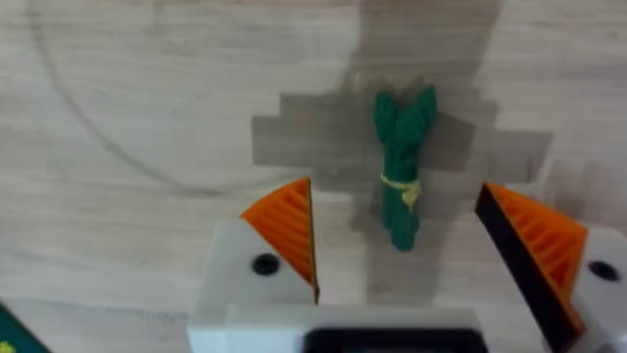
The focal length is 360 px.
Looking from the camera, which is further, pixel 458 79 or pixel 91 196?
pixel 91 196

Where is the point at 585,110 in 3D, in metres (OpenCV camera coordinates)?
(0.157, -0.040, 0.204)

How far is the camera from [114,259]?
0.29 meters

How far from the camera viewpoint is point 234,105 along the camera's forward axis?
0.705 ft

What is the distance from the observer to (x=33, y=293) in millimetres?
324

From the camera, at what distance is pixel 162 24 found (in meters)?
0.19

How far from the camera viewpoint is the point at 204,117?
0.723ft

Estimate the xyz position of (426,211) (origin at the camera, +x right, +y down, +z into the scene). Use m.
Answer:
(0.081, 0.022, 0.249)

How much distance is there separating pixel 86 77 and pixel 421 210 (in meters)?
0.23

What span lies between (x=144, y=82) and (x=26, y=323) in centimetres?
30.2

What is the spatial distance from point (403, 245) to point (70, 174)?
0.23 metres

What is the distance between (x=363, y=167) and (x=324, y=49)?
0.256ft

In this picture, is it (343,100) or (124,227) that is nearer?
(343,100)

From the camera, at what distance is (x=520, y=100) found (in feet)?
0.67

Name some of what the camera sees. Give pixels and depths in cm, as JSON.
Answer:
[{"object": "vegetable", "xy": [401, 168], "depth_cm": 20.6}]

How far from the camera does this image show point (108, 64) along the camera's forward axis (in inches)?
8.12

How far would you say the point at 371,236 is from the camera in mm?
264

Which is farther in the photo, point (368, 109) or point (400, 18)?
point (368, 109)
